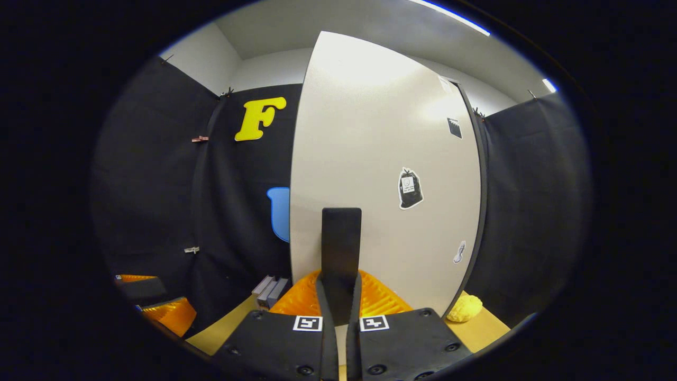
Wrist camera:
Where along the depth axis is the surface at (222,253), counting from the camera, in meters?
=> Its depth is about 0.668 meters.
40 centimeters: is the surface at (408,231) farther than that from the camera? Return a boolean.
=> false
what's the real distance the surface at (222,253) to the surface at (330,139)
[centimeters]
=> roughly 87.6 centimeters
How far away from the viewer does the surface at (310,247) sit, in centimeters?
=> The depth is 14.9 centimeters.
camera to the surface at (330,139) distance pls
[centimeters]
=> Estimated at 16.3 centimeters.
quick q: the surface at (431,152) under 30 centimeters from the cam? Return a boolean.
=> true
